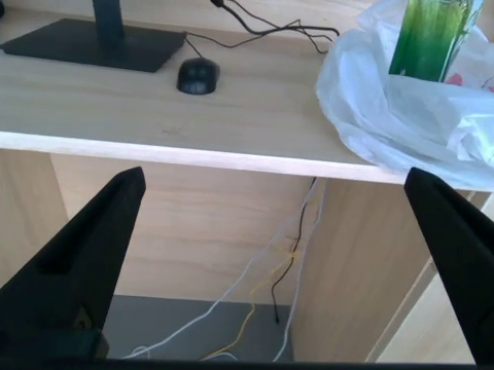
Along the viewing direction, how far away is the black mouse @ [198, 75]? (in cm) ~39.9 centimetres.
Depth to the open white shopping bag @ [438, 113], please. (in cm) ~25.0 centimetres.
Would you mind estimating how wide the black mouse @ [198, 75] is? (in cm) ~4.8 centimetres.
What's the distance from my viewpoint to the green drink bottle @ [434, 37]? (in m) ~0.318 metres.
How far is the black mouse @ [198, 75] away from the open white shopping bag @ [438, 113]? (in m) ~0.268 metres.
